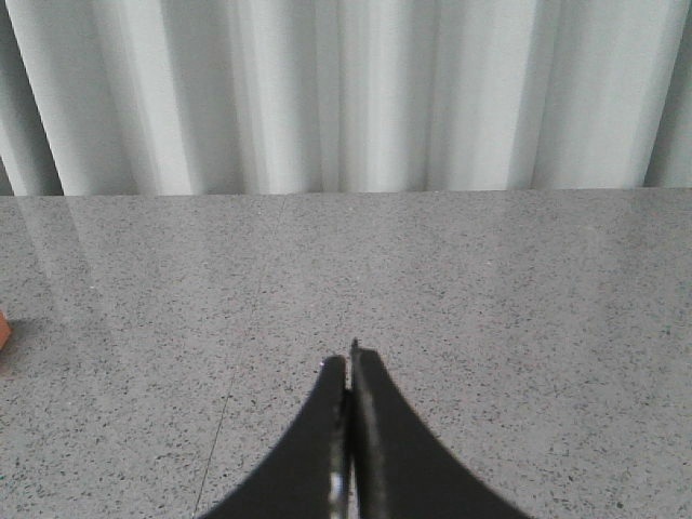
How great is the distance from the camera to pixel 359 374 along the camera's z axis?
101 millimetres

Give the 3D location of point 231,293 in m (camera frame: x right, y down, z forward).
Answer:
(-0.100, 0.042, 0.481)

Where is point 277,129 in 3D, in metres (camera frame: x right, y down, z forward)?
(-0.077, -0.140, 0.633)

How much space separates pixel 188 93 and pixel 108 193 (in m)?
0.184

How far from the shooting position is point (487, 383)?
38.0 cm

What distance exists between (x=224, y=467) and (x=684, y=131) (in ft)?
2.105

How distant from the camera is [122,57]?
23.91 inches

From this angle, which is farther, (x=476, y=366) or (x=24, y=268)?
(x=24, y=268)

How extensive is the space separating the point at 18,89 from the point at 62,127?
64 mm

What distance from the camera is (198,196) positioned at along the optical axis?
25.96 inches

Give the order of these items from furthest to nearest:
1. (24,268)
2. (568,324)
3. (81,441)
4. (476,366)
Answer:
(24,268) > (568,324) > (476,366) > (81,441)

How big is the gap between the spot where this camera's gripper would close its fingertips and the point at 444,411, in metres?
0.263

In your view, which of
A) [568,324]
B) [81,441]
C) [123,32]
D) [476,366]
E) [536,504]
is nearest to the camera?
[536,504]

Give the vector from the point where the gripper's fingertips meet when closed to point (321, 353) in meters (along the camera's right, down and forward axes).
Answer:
(-0.019, 0.050, 0.294)

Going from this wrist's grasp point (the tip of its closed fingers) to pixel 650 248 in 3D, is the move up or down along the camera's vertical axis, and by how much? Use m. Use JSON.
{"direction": "up", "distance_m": 0.031}

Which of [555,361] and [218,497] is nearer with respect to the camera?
[218,497]

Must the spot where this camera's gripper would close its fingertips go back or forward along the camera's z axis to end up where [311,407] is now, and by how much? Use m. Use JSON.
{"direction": "back", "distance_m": 0.027}

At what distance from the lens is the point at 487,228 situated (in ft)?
1.883

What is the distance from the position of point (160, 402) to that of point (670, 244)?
0.495 metres

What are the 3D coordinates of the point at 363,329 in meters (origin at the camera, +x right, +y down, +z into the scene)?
(0.017, 0.067, 0.434)

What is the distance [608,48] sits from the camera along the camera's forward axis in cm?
59.6

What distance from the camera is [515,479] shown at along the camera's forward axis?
0.314m

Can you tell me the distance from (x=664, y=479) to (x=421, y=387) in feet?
0.496

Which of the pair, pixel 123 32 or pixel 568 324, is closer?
pixel 568 324

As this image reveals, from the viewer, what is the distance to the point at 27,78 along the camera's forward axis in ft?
2.054

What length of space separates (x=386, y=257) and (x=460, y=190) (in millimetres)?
212

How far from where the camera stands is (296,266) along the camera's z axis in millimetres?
518
